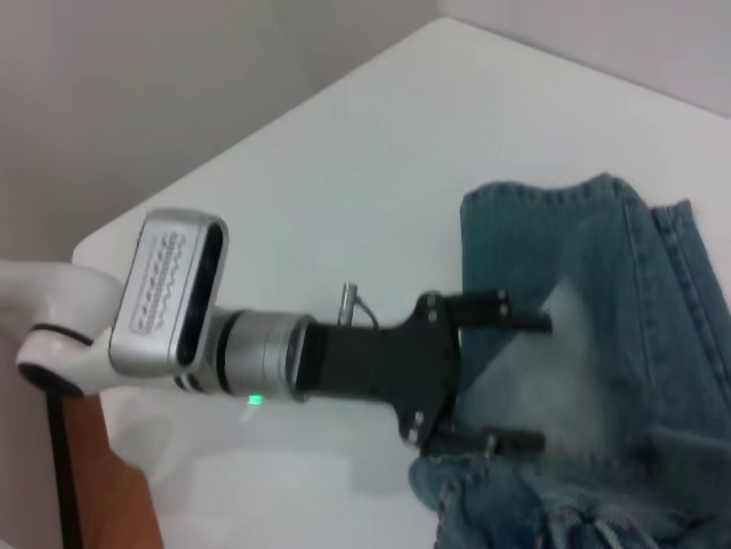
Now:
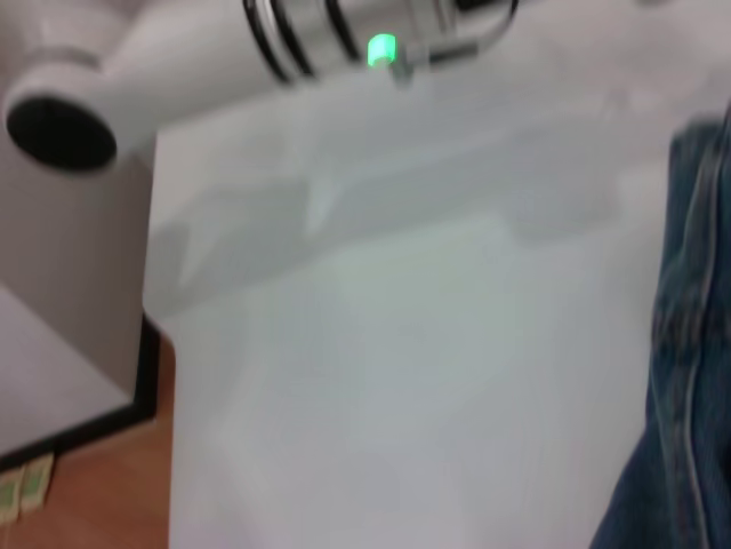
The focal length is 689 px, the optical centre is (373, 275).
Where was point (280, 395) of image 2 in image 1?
[231, 468]
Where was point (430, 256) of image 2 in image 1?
hidden
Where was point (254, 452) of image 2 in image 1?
[223, 507]
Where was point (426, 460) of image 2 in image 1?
[329, 475]
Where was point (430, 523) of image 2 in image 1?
[337, 507]
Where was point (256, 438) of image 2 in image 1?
[222, 498]
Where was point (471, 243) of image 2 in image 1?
hidden
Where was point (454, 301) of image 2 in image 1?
hidden
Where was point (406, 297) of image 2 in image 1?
hidden
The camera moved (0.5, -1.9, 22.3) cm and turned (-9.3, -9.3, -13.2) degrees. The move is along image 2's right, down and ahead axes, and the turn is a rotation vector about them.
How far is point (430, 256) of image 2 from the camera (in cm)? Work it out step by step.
Match in image 1: hidden, so can't triangulate
Estimated depth ≈ 38.5 cm
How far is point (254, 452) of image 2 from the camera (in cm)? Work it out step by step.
Match in image 1: (223, 507)
Lens distortion: small
Corrected for the turn = (223, 507) rotated by (9.3, 9.3, 13.2) degrees = (306, 359)
Parallax in y = 359 - 452 = -93 px
Pixels from centre = 359 - 275 = 84 px
Depth = (focal length × move down - pixels from centre × move ahead) / parallax = (689 × (-1.9) - 84 × 22.3) / (-93) = (-1309.1 - 1873.2) / (-93) = -3182.3 / (-93) = 34.2 cm
